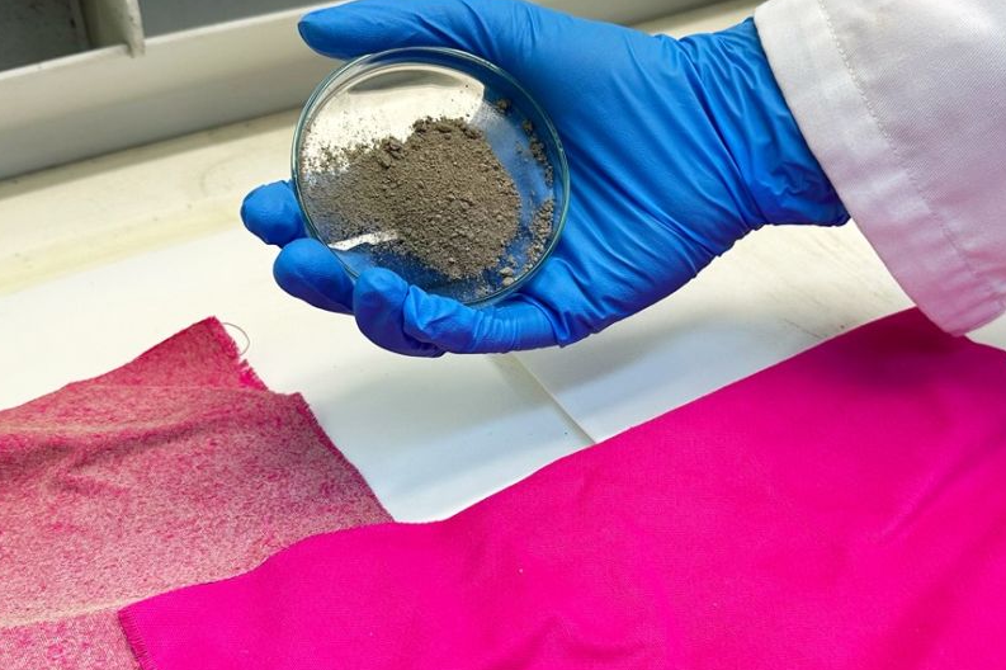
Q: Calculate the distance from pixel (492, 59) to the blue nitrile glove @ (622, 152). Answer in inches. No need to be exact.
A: 2 in.
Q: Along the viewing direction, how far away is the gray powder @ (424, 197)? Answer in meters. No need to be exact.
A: 0.54 m.
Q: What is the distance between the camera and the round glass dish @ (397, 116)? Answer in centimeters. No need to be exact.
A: 56 cm.
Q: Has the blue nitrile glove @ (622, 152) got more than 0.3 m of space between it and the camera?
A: Yes.
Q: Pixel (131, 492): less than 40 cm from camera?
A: No.
